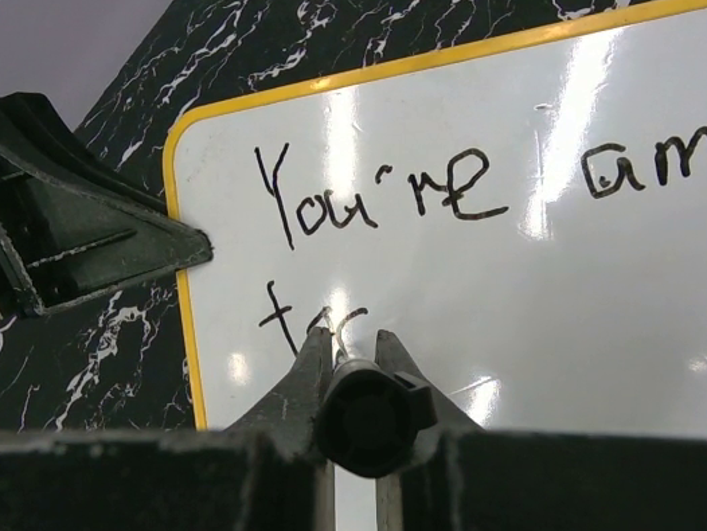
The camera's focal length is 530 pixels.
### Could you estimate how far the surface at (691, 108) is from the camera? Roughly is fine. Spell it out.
seven inches

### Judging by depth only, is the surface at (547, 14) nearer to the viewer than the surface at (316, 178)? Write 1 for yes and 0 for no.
0

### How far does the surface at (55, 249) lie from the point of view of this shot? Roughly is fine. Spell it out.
ten inches

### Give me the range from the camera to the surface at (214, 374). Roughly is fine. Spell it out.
ten inches

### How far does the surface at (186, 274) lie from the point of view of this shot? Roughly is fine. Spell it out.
ten inches

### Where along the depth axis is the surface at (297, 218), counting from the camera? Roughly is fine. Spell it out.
nine inches

